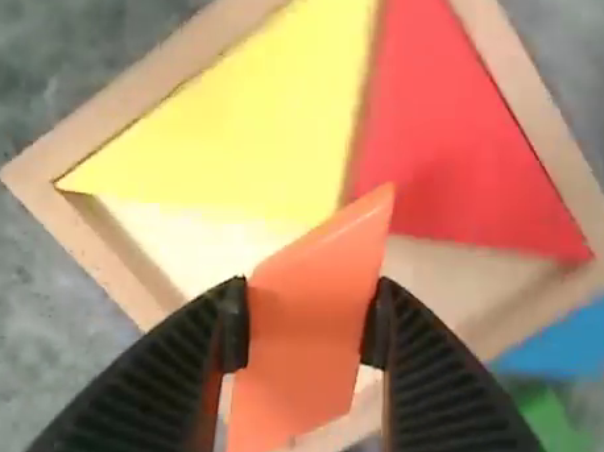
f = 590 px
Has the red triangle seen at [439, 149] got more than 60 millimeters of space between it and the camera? yes
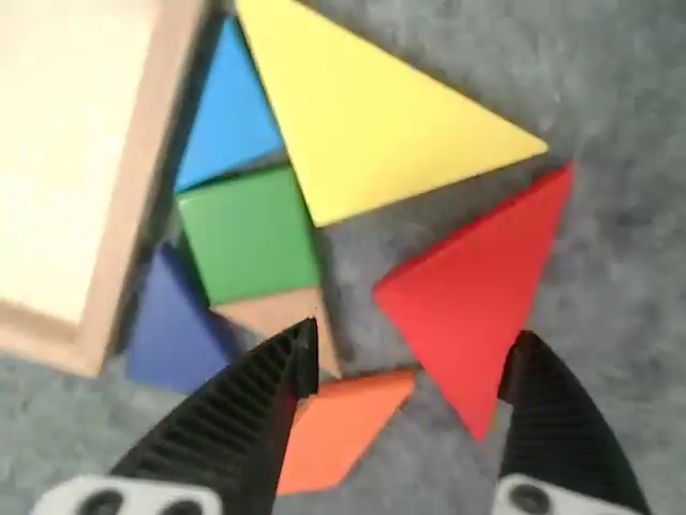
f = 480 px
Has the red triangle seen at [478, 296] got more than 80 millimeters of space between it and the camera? yes
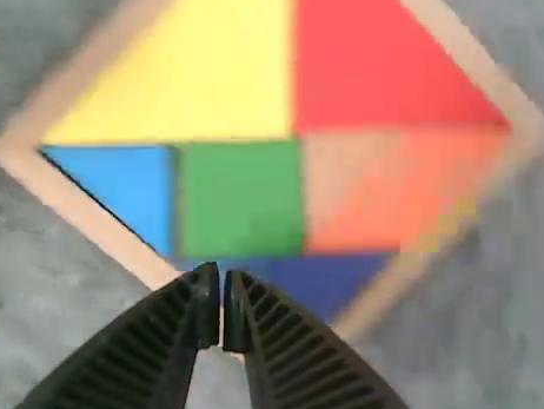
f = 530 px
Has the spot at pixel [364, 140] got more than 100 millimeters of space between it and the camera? yes
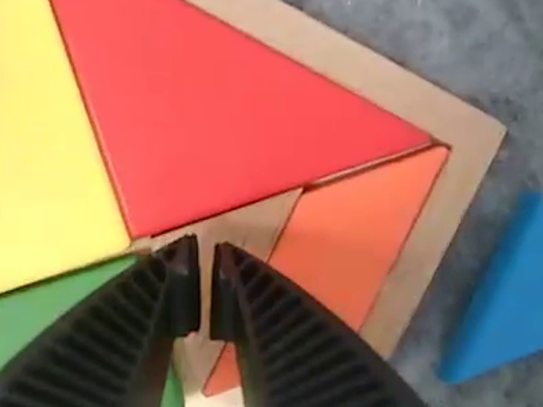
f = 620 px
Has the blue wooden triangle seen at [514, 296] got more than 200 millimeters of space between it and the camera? no
